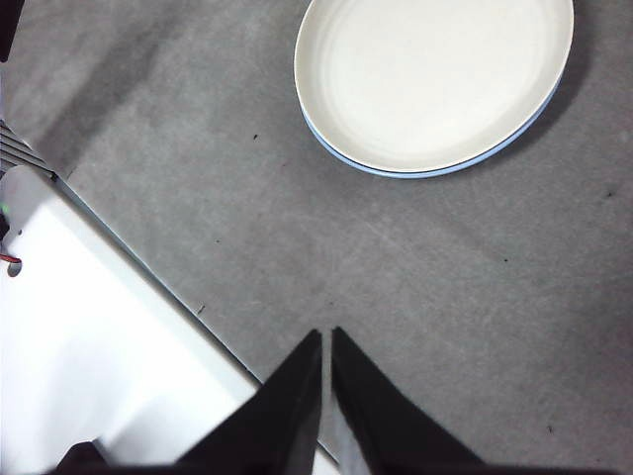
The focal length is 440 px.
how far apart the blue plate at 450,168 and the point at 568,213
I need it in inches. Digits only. 3
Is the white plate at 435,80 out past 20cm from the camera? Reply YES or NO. YES.
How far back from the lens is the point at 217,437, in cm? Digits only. 7
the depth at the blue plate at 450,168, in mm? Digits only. 314
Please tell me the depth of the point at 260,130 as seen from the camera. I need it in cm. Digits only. 40
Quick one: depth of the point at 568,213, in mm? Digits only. 300
